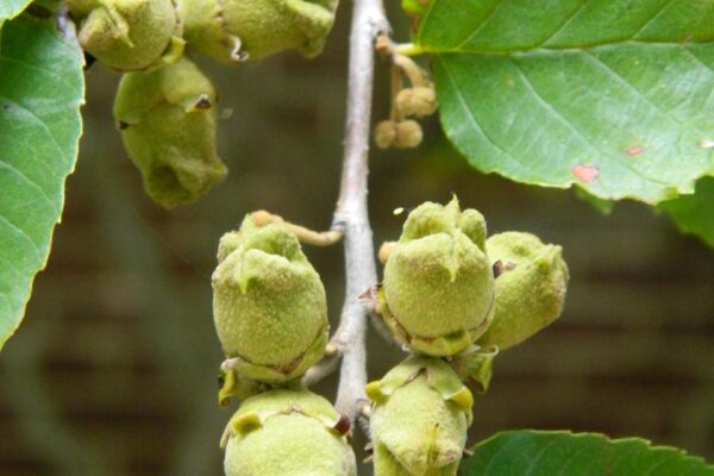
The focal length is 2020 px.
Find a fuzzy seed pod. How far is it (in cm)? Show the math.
Location: (268, 304)
Endpoints: (248, 215), (286, 381)
Apparent span = √((286 − 248)² + (381 − 215)²) = 170 px
Actual span ≈ 1.4 cm
Distance = focal length × actual span / apparent span = 2020 × 1.4 / 170 = 16.6 cm
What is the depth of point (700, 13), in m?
0.184
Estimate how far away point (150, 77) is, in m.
0.183
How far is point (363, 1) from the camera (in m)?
0.203
